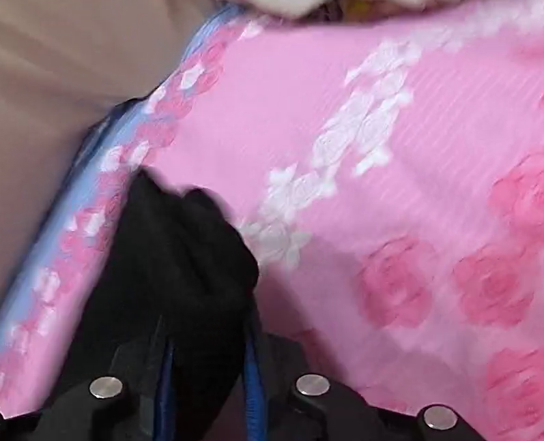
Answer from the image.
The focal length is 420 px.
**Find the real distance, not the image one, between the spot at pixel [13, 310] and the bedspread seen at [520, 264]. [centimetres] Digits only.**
59.8

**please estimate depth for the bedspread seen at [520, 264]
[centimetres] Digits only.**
11.9

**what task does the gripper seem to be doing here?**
Probably handling a black cloth-like item

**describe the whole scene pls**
Pink fabric with rose and white flower patterns fills most of the view, with a blue strip along its left side and a plain beige-grey area beyond that. A black, soft-looking item sits at the lower left, by the dark gripper parts with round silver fasteners along the bottom edge. Something blurry is cut off at the top.

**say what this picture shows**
A dark gripper is at the bottom edge next to a black, fabric-like item, over pink cloth with a flower pattern.

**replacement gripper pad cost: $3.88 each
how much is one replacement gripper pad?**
One replacement gripper pad costs $3.88.

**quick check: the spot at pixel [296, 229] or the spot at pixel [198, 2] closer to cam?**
spot at pixel [296, 229]

